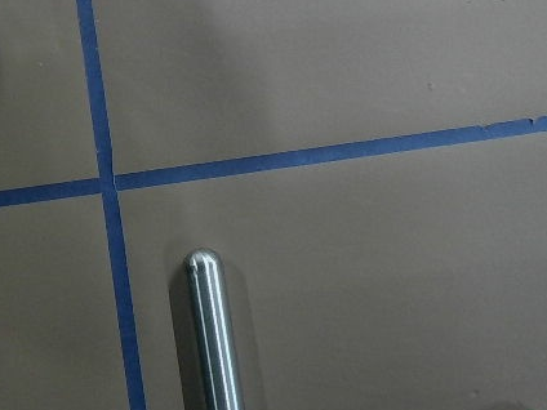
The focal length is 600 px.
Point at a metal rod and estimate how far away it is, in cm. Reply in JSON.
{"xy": [204, 268], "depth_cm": 34.9}
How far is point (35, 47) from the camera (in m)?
0.368
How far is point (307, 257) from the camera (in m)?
0.368
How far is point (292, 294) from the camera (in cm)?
36.7
